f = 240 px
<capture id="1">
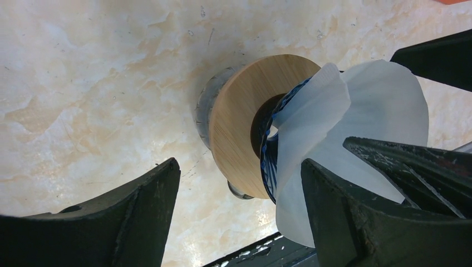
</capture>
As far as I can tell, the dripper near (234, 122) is 0.18 meters from the camera.
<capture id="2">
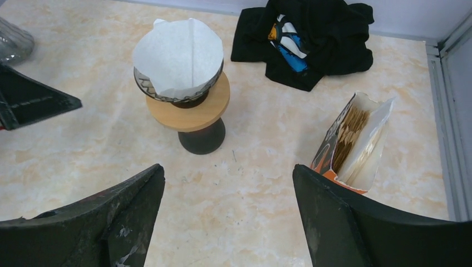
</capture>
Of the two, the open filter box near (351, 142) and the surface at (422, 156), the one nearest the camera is the open filter box near (351, 142).
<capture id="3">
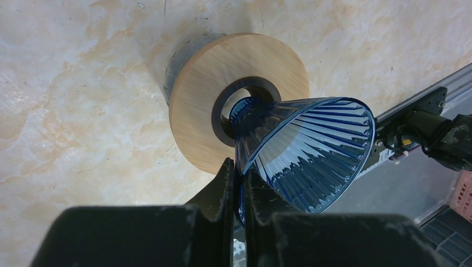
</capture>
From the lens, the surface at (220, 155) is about 0.20 meters away.
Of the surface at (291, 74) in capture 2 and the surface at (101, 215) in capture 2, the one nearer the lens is the surface at (101, 215) in capture 2.
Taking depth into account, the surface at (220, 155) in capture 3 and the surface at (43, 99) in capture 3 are 0.18 meters apart.
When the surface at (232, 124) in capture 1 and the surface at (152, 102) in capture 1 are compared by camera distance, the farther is the surface at (152, 102) in capture 1.
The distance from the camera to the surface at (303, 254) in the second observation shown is 0.38 meters.
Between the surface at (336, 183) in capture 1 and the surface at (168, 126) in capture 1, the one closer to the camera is the surface at (336, 183) in capture 1.
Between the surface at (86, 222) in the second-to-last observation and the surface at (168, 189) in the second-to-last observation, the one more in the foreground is the surface at (86, 222) in the second-to-last observation.
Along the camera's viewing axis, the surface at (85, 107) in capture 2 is 0.51 meters out.
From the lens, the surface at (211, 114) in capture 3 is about 0.18 meters away.
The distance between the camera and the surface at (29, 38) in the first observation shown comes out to 0.21 meters.
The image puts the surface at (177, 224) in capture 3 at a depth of 0.04 meters.
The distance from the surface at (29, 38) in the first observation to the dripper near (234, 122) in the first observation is 0.19 meters.
